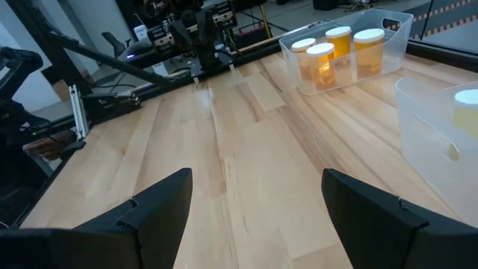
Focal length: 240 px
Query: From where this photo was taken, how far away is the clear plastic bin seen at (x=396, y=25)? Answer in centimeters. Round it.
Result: About 42 centimeters
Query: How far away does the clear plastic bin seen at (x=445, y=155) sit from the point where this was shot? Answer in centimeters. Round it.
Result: About 19 centimeters
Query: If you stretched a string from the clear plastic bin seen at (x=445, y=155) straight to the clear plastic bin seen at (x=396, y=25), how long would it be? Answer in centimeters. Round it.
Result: About 32 centimeters
